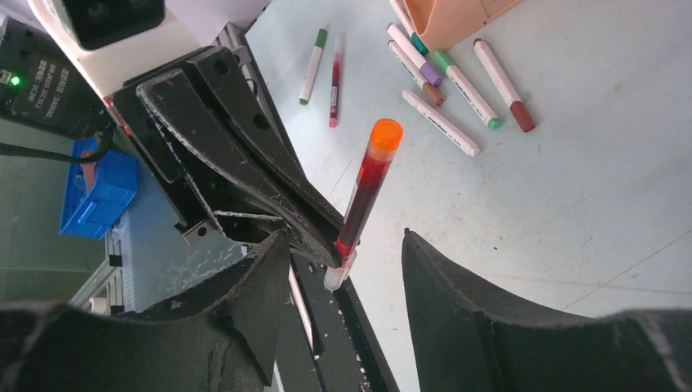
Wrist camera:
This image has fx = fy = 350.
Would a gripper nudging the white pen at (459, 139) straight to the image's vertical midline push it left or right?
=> left
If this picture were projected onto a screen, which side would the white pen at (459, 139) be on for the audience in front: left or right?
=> right
